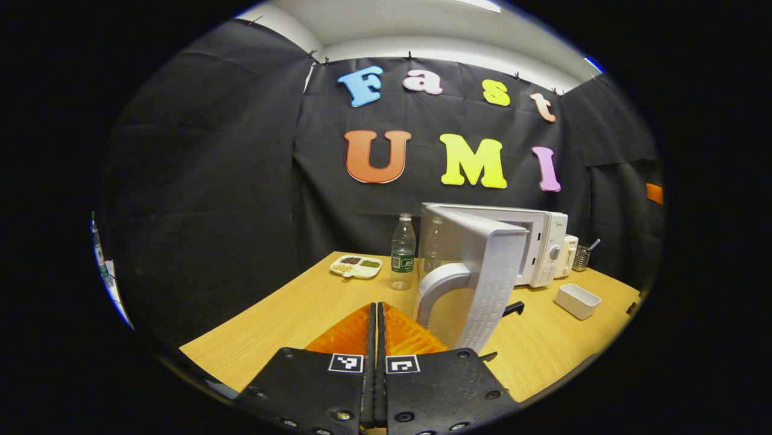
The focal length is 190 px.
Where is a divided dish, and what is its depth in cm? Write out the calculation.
Location: (356, 266)
Edge pixels: (331, 265), (380, 269)
Size in the image = sqrt((380 - 331)**2 + (269 - 265)**2) = 49 px
Real size ~ 15.3 cm
Depth = focal length * real size / size in the image = 190 * 15.3 / 49 = 59.3 cm
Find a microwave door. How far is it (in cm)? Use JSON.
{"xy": [483, 266], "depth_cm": 9.6}
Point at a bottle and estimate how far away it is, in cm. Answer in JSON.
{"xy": [403, 251], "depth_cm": 46.1}
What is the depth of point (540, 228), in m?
0.37
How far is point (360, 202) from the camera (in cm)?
83.1
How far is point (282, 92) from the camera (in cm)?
59.7
